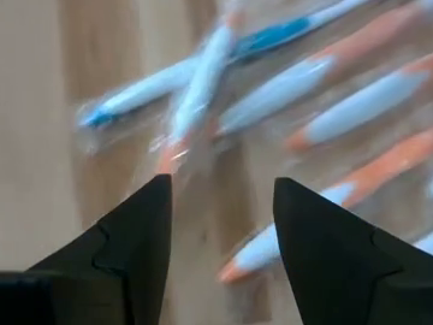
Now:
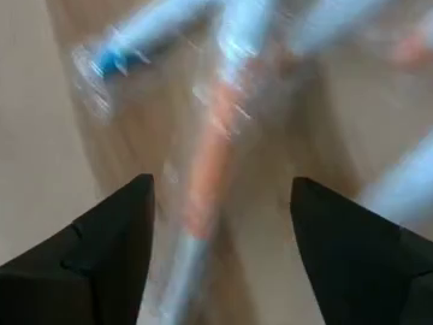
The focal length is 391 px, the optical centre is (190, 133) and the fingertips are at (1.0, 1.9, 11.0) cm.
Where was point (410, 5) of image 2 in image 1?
[300, 111]
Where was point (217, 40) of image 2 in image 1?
[173, 111]
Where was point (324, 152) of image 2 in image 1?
[236, 203]
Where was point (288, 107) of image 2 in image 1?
[213, 167]
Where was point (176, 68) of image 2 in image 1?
[140, 133]
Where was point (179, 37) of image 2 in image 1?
[148, 109]
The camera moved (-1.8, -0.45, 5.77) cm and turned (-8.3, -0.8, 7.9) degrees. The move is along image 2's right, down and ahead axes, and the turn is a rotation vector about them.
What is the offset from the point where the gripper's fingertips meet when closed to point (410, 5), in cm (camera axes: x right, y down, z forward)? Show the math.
Match in image 1: (300, 111)
Lens distortion: small
With the camera's turn undone = (300, 111) rotated by (8.3, 0.8, -7.9) degrees = (300, 37)
Shift in x = 300 - 410 = -110 px
Pixels from centre = 300 - 190 = 110 px
Depth = (focal length * move right - pixels from centre * move ahead) / shift = (391 * (-1.8) - 110 * 5.77) / (-110) = (-703.8 - 634.7) / (-110) = -1338.5 / (-110) = 12.2 cm
Right of the camera = (x - centre x) * depth / focal length = (410 - 190) * 12.2 / 391 = 6.9 cm
Down from the camera = (y - centre y) * depth / focal length = (5 - 133) * 12.2 / 391 = -4.0 cm
From the fingertips = (right, down, depth) - fingertips = (6.9, -4.0, 12.2) - (1.0, 1.9, 11.0) = (5.9, -5.9, 1.2) cm
If I closed now, would that point be between the fingertips? no
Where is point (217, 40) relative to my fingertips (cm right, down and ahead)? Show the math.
Match in image 1: (173, 111)
Lens distortion: small
With the camera's turn undone = (173, 111) rotated by (8.3, 0.8, -7.9) degrees = (171, 56)
Shift in x = 171 - 217 = -46 px
Pixels from centre = 171 - 190 = -19 px
Depth = (focal length * move right - pixels from centre * move ahead) / shift = (391 * (-1.8) - (-19) * 5.77) / (-46) = (-703.8 - (-109.63)) / (-46) = -594.17 / (-46) = 12.9 cm
Right of the camera = (x - centre x) * depth / focal length = (217 - 190) * 12.9 / 391 = 0.9 cm
Down from the camera = (y - centre y) * depth / focal length = (40 - 133) * 12.9 / 391 = -3.1 cm
From the fingertips = (right, down, depth) - fingertips = (0.9, -3.1, 12.9) - (1.0, 1.9, 11.0) = (-0.1, -5.0, 1.9) cm
If I closed now, would that point be between the fingertips? no
